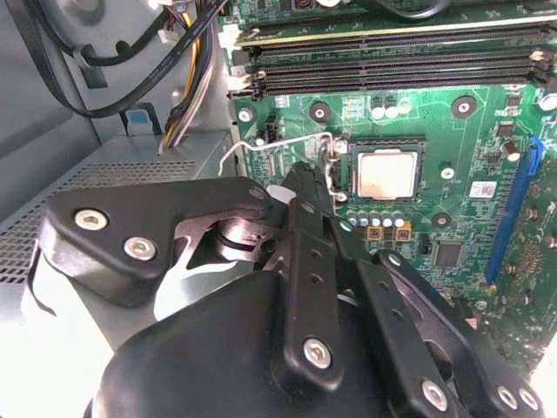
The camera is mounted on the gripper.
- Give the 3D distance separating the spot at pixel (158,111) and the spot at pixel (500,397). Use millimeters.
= 223
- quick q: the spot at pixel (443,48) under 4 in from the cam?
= No
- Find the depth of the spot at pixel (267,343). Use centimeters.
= 6.9
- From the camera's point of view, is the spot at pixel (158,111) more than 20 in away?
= No
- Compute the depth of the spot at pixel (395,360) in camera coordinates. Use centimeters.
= 7.1
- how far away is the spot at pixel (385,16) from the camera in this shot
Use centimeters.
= 13.8
